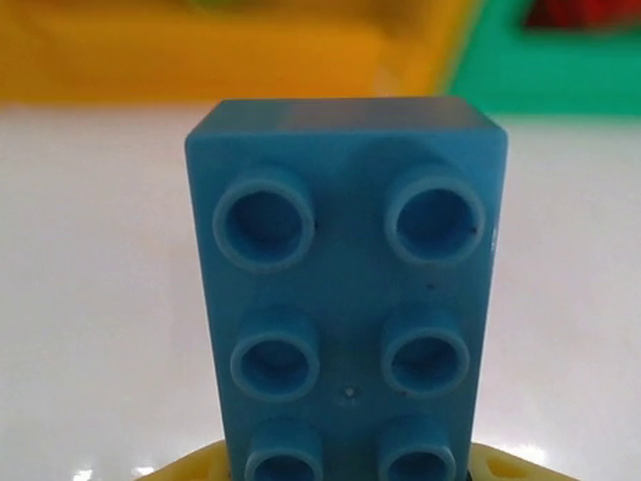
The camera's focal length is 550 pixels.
What's the range from the camera to the green bin near (594, 83)? Reply in plain English.
About 16.9 cm from the camera.
depth from camera for the orange-yellow bin near (176, 42)
Reply in plain English.
Maybe 14.6 cm.
From the camera's point of view, which is nearer: the blue brick near (351, 341) or the spot at pixel (514, 104)? Reply in plain English.
The blue brick near (351, 341) is the nearer one.
Distance from camera to the spot at pixel (370, 10): does it exceed 8 cm?
yes
how about the spot at pixel (90, 372), is it farther than 9 cm from the camera
yes
Can you tell how far the spot at pixel (521, 445) is from the camera? Reply in plain English.
Estimated at 22.2 cm.
